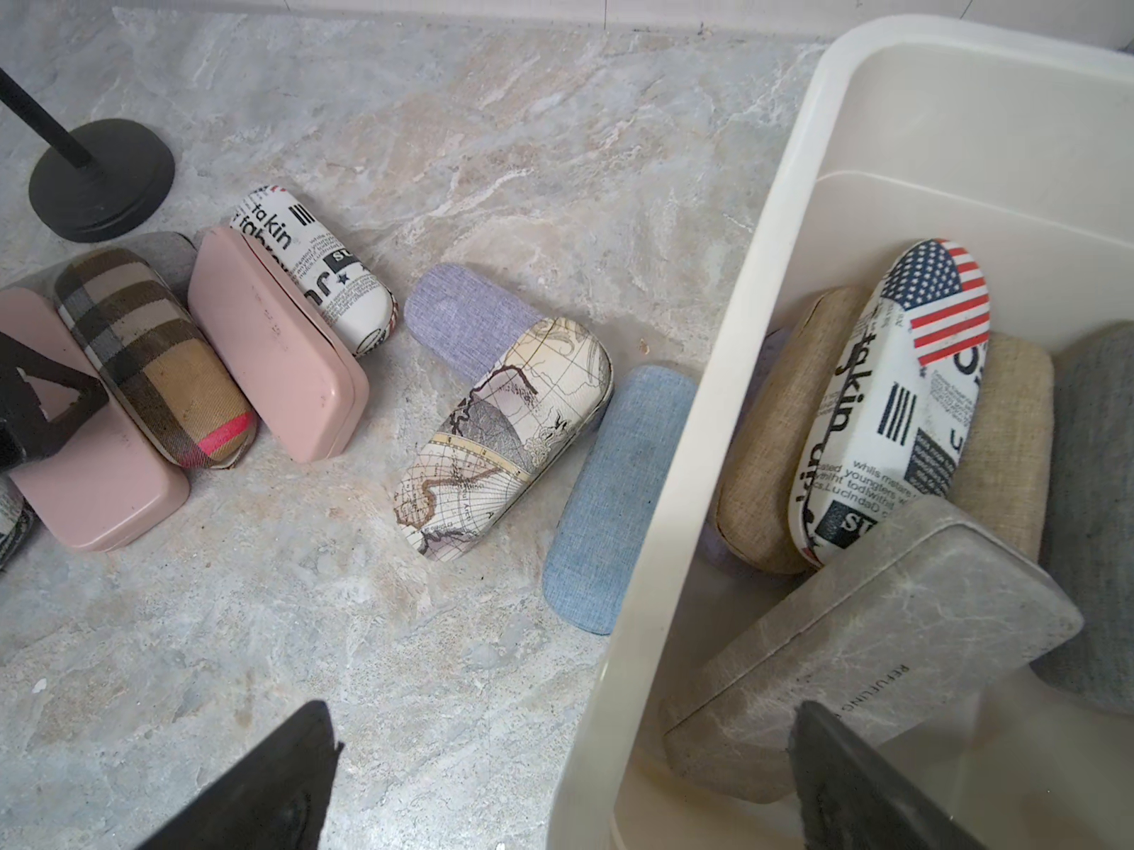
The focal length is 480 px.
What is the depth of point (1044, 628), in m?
0.17
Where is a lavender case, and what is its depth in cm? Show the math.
Pixel: (464, 309)
Edge pixels: (437, 355), (493, 284)
Size in pixels = √((493 - 437)² + (355 - 284)²) = 90 px
Real size ≈ 5.9 cm
Distance from the camera = focal length · real size / size in pixels = 480 · 5.9 / 90 = 31.5 cm
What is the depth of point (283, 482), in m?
0.33
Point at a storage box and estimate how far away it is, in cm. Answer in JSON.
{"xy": [705, 412], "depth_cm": 14.1}
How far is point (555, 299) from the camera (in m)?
0.36
